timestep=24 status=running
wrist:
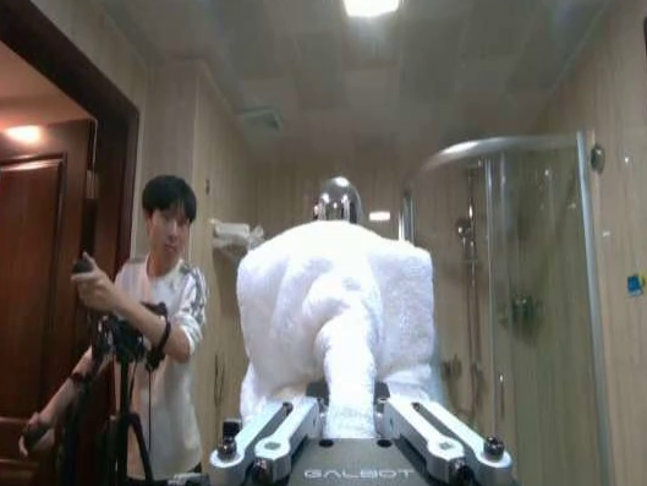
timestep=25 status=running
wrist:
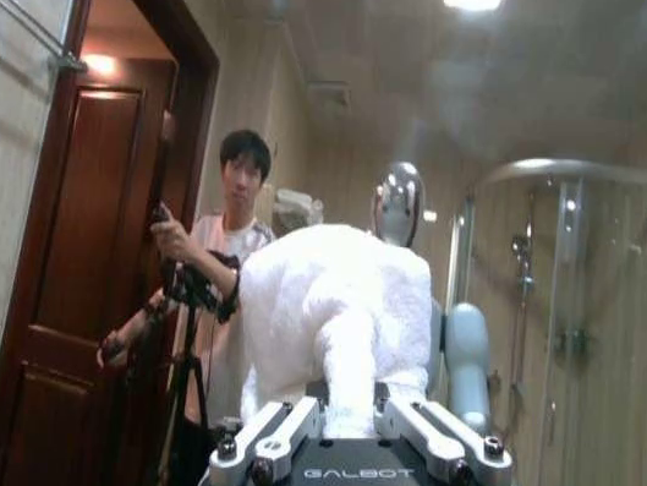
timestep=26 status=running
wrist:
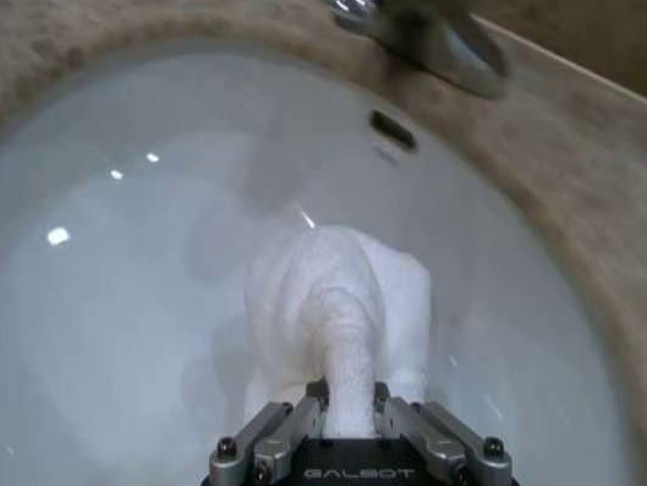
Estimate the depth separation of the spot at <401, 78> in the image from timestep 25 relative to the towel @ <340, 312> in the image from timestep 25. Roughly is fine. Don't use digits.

seven feet

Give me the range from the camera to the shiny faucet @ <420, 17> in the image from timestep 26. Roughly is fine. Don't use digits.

one foot

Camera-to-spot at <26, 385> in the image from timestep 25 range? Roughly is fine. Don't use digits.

six feet

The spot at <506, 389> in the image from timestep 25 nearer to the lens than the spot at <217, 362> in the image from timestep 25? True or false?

false

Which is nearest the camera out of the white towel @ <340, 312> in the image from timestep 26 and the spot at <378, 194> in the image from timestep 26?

the white towel @ <340, 312> in the image from timestep 26

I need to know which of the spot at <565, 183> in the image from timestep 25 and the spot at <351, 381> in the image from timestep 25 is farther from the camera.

the spot at <565, 183> in the image from timestep 25

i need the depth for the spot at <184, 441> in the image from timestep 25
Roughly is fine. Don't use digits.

five feet

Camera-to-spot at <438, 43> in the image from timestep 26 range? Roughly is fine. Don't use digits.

one foot

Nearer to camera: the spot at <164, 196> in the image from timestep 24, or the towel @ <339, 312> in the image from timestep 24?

the towel @ <339, 312> in the image from timestep 24

